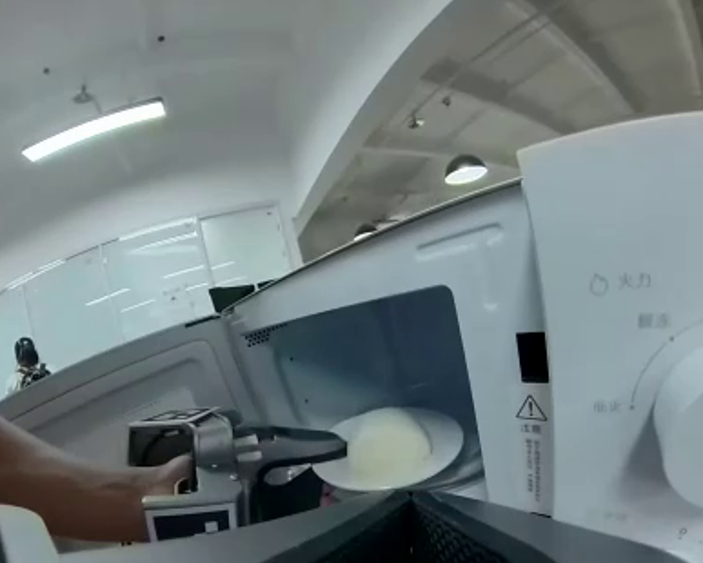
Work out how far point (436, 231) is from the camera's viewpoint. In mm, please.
That's 117 mm.
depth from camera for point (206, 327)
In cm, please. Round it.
About 31 cm.
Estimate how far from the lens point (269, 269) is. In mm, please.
I'd say 3395 mm.
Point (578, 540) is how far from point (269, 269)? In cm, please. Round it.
About 352 cm.
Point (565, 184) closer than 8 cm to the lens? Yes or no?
Yes.
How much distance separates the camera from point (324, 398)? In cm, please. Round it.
Roughly 39 cm.
